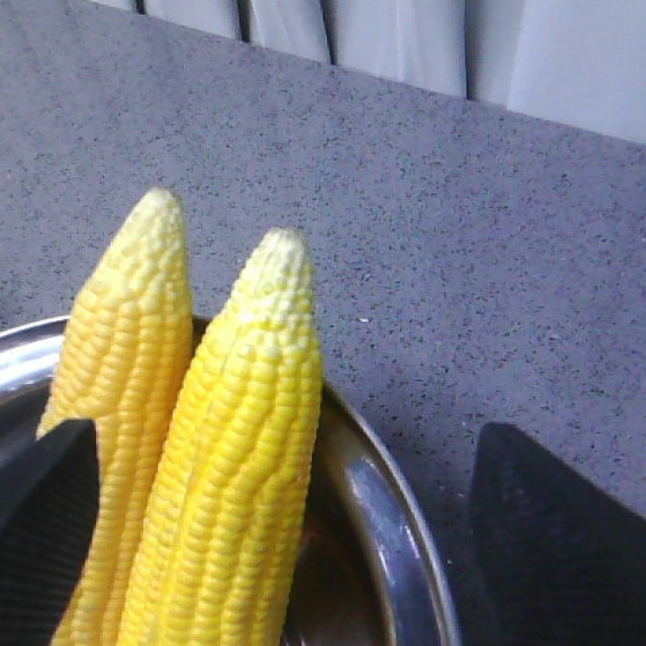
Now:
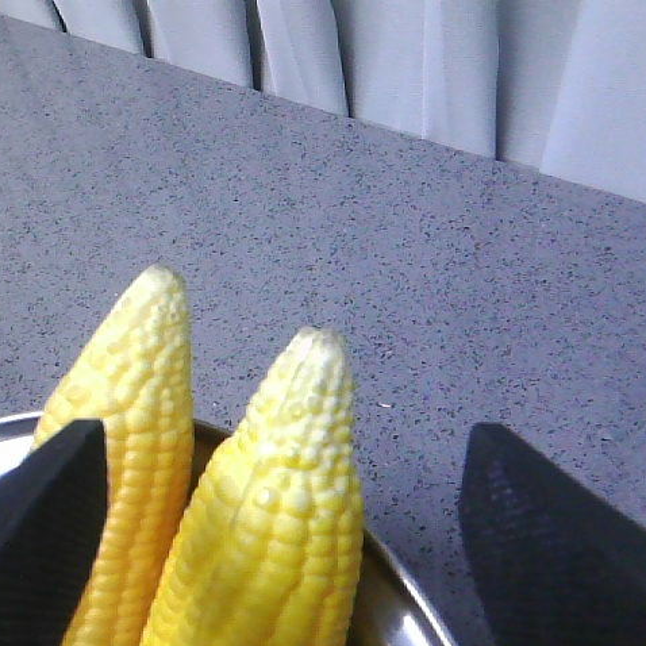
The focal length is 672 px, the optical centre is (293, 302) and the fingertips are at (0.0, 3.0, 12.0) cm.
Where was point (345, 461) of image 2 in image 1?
[306, 325]
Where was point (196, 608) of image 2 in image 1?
[197, 434]
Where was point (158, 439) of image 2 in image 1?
[165, 320]
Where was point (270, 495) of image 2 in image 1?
[249, 349]
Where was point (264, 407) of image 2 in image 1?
[243, 287]
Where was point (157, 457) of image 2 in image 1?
[164, 334]
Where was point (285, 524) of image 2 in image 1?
[260, 369]
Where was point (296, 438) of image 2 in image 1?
[268, 308]
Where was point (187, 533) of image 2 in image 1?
[188, 384]
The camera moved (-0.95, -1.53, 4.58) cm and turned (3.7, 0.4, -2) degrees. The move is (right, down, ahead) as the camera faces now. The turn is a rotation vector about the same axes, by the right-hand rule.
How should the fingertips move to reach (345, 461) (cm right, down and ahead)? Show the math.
Same point in image 1: (306, 325)
Lens distortion: small
With the camera's turn undone = (306, 325) rotated by (-3.7, -0.4, 2) degrees = (300, 369)
Shift in y = 369 - 461 = -92 px
Pixels from centre = 369 - 302 = 67 px
Depth = (focal length · move down - pixels from centre · move ahead) / shift = (672 · (-1.53) - 67 · 4.58) / (-92) = (-1028.16 - 306.86) / (-92) = -1335.02 / (-92) = 14.5 cm
Right of the camera = (x - centre x) · depth / focal length = (345 - 293) · 14.5 / 672 = 1.1 cm
Down from the camera = (y - centre y) · depth / focal length = (461 - 302) · 14.5 / 672 = 3.4 cm
From the fingertips = (right, down, depth) - fingertips = (1.1, 3.4, 14.5) - (0.0, 3.0, 12.0) = (1.1, 0.4, 2.5) cm
Between the fingers? no
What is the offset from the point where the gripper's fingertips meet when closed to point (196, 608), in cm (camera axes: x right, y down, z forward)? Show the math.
Same point in image 1: (197, 434)
Lens distortion: small
With the camera's turn undone = (197, 434) rotated by (-3.7, -0.4, 2) degrees = (185, 476)
Shift in y = 476 - 608 = -132 px
Pixels from centre = 476 - 302 = 174 px
Depth = (focal length · move down - pixels from centre · move ahead) / shift = (672 · (-1.53) - 174 · 4.58) / (-132) = (-1028.16 - 796.92) / (-132) = -1825.08 / (-132) = 13.8 cm
Right of the camera = (x - centre x) · depth / focal length = (196 - 293) · 13.8 / 672 = -2.0 cm
Down from the camera = (y - centre y) · depth / focal length = (608 - 302) · 13.8 / 672 = 6.3 cm
From the fingertips = (right, down, depth) - fingertips = (-2.0, 6.3, 13.8) - (0.0, 3.0, 12.0) = (-2.0, 3.3, 1.8) cm
Between the fingers? no
